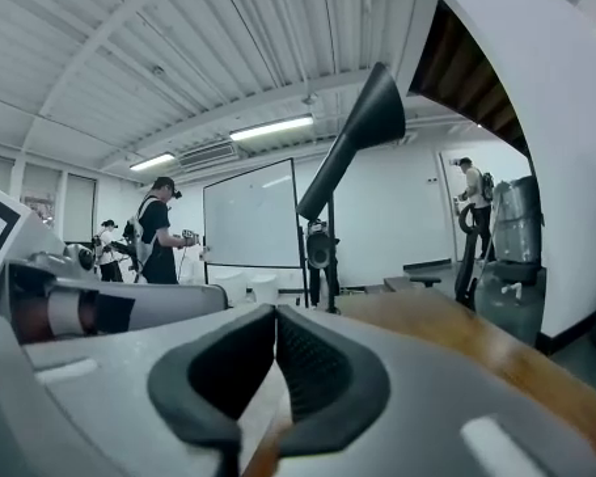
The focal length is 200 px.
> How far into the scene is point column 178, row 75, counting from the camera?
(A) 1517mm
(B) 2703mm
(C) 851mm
(A)
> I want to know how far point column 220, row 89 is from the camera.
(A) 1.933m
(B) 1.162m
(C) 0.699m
(A)
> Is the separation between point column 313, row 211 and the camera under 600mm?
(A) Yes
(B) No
(A)
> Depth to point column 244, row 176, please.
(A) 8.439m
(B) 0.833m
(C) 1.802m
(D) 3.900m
(C)
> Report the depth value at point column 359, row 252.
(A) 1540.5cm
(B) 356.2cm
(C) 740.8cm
(B)
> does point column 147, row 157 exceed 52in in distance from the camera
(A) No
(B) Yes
(B)
